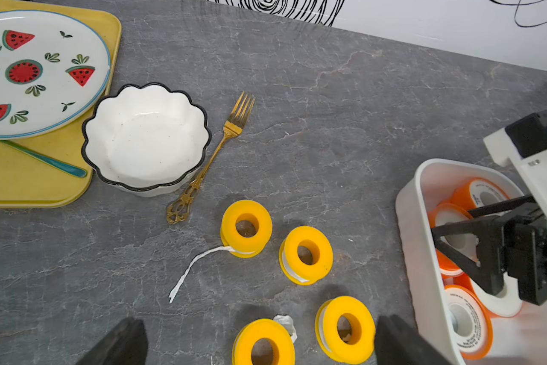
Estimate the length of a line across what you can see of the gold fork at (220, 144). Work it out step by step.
True span ≈ 21.7 cm
Edges: (170, 223), (252, 96)
Span in the image = √((252 − 170)² + (223 − 96)²) = 151 px
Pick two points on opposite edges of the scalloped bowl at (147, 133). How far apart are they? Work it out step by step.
True span ≈ 13.3 cm
Edges: (127, 190), (163, 84)
Span in the image = √((163 − 127)² + (190 − 84)²) = 112 px
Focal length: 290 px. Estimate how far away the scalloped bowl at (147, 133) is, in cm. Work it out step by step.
Distance = focal length × true span ÷ span in the image = 290 × 13.3 ÷ 112 = 34.4 cm
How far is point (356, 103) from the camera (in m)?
0.490
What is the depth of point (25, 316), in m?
0.269
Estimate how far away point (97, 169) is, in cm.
30.4
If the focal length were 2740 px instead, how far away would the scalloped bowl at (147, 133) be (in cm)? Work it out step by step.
Distance = focal length × true span ÷ span in the image = 2740 × 13.3 ÷ 112 = 325.4 cm
